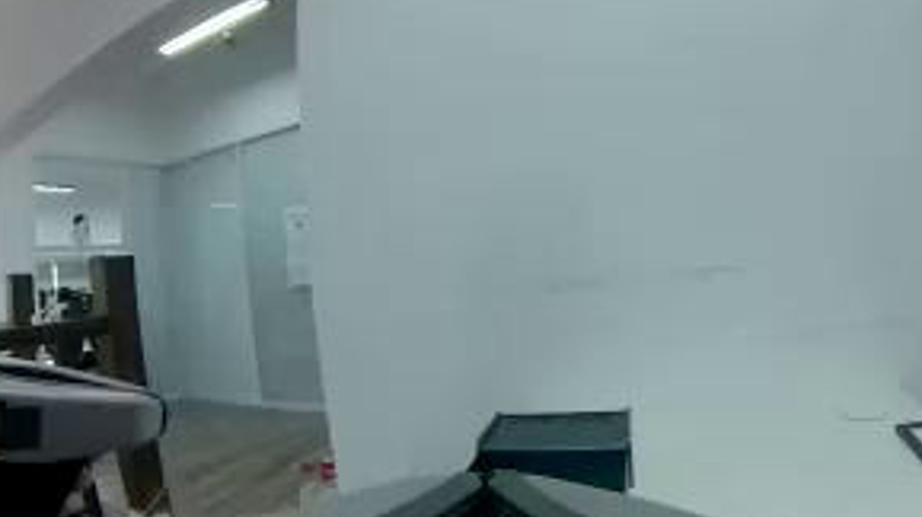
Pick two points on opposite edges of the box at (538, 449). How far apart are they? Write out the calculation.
True size ~ 23.5 cm
Edges: (476, 449), (630, 449)
Size in the image = 630 - 476 = 154 px
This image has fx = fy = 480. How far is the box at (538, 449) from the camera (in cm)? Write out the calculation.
Depth = focal length * true size / size in the image = 480 * 23.5 / 154 = 73.2 cm
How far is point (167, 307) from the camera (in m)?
4.15
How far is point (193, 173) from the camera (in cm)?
400.5
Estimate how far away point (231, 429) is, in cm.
325.1
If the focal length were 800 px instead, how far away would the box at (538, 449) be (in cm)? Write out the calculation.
Depth = focal length * true size / size in the image = 800 * 23.5 / 154 = 122.1 cm
